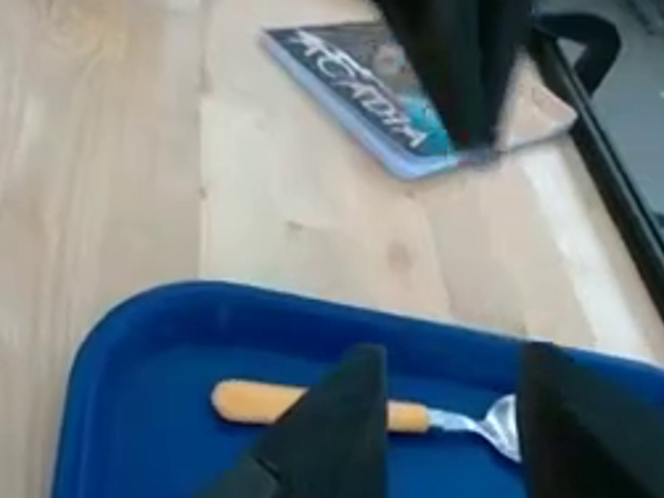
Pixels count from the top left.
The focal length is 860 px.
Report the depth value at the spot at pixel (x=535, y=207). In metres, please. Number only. 0.569
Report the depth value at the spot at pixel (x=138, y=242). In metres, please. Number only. 0.408
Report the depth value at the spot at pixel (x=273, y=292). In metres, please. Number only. 0.386
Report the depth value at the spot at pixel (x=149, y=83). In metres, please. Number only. 0.498
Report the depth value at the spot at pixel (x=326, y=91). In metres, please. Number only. 0.558
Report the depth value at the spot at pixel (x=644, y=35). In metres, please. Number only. 3.458
